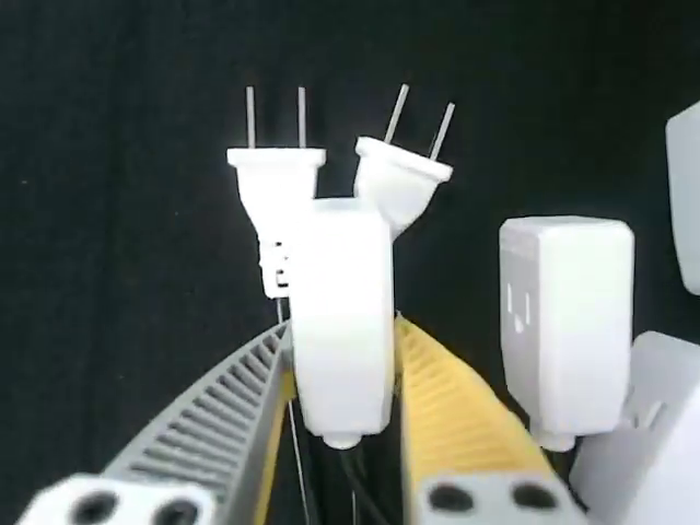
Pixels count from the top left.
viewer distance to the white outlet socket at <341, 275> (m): 0.101
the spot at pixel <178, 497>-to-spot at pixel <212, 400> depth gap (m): 0.021
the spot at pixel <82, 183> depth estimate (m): 0.129
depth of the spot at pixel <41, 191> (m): 0.129
